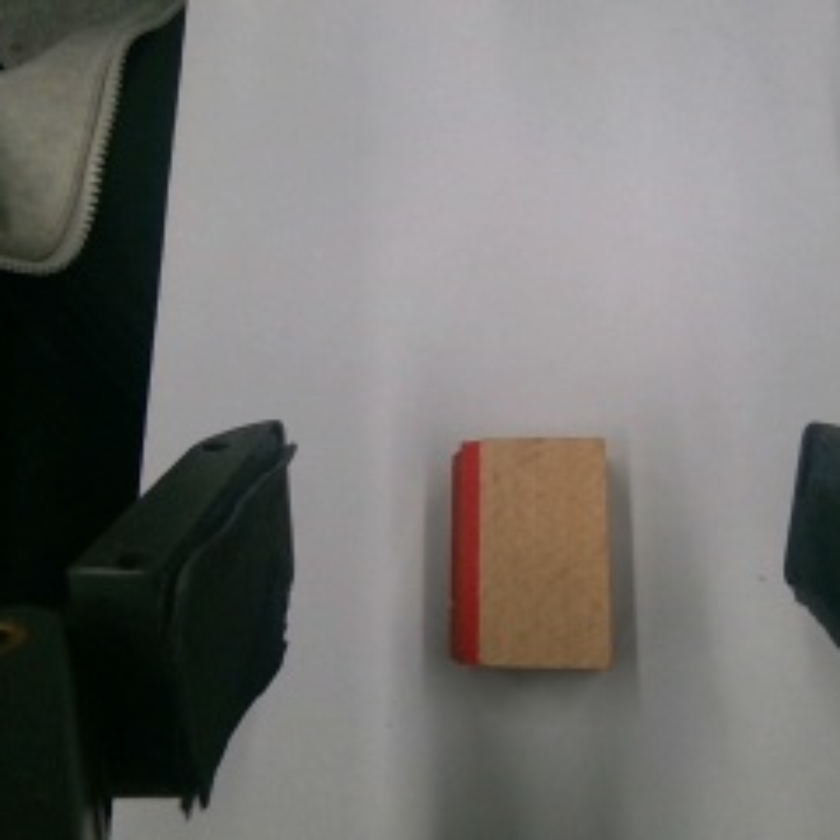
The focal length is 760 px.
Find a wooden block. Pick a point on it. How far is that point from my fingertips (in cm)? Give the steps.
Where the fingertips would meet: at (538, 464), depth ≈ 11.2 cm
Wooden block: at (533, 617), depth ≈ 11.6 cm
Ahead = object depth - fingertip depth = 11.6 - 11.2 = 0.4 cm
Right of the fingertips ≈ 0.0 cm
Down from the fingertips ≈ 2.4 cm
Total distance = √(ahead² + right² + down²) = √(0.4² + 0.0² + 2.4²) = 2.4 cm
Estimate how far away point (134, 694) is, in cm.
6.5
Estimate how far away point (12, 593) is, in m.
0.199
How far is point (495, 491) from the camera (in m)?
0.121
